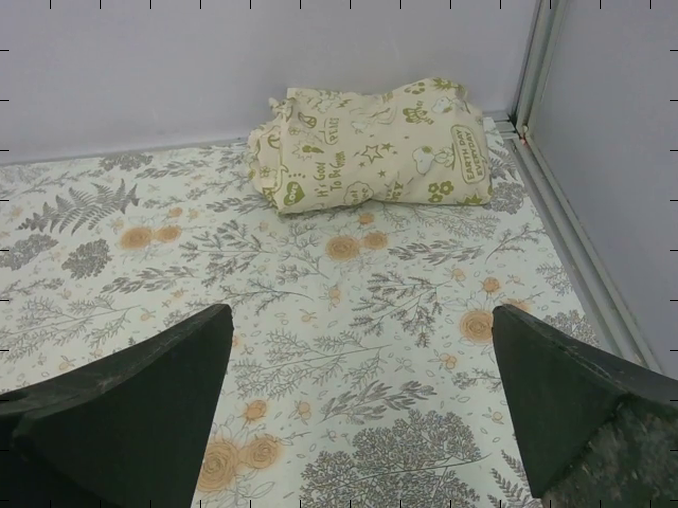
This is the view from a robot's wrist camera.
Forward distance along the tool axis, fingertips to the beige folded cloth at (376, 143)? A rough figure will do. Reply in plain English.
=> About 38 cm.
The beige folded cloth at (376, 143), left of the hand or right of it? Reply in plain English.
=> Right, no doubt.
